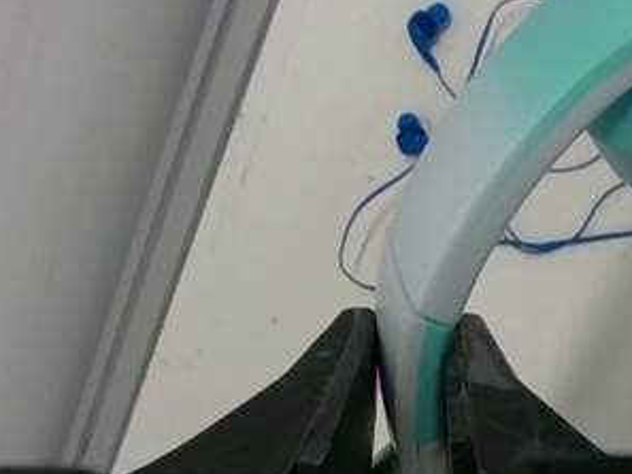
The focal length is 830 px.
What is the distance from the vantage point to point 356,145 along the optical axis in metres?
0.460

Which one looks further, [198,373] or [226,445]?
[198,373]

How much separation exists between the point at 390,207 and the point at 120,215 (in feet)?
0.701

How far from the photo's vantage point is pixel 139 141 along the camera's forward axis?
56.3cm

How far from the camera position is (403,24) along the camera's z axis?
0.440 m

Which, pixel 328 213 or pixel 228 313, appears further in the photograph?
pixel 228 313

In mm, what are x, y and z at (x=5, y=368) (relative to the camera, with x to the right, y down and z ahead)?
(-199, 86, 573)

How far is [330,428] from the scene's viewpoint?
95 mm

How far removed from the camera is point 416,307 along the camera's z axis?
119mm

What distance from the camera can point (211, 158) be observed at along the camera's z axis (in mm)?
533

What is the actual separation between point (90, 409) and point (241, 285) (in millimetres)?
181

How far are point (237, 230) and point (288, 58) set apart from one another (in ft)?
0.349

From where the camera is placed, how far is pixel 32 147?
1.672ft

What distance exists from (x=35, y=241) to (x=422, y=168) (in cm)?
45.8

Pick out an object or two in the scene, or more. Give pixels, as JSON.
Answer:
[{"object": "thin blue cable", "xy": [545, 245]}]

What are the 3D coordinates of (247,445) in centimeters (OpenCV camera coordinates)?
(-0.7, 2.2, 9.0)

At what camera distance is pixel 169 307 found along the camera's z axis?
55.8 centimetres

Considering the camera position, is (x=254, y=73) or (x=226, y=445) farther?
(x=254, y=73)
